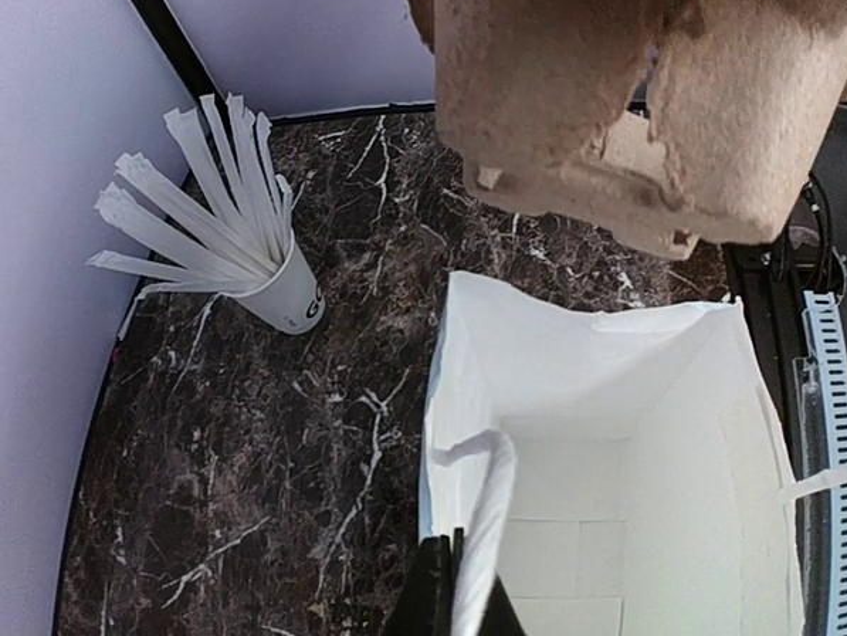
the white paper bag @ (650, 523) left/right of gripper: right
fingertip plane to the white paper bag @ (650, 523) (centimeters): 14.3
